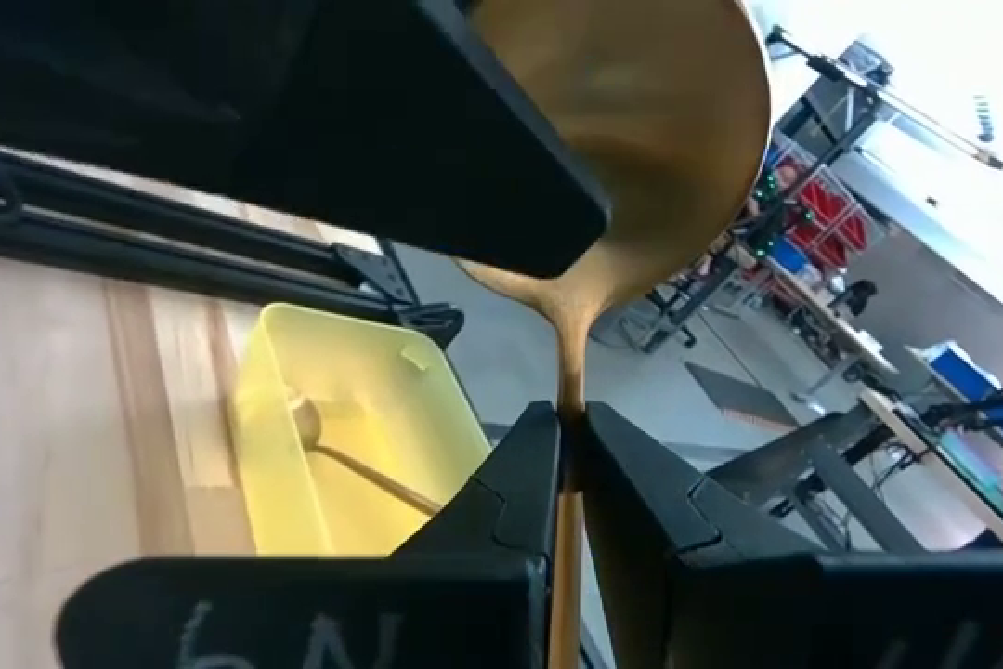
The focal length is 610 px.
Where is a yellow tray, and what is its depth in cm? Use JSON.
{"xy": [366, 368], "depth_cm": 40.5}
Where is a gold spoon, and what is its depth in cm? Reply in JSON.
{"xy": [639, 71], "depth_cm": 9.8}
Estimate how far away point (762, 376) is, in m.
4.817
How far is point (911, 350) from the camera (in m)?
4.903
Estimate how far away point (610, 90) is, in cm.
10.0
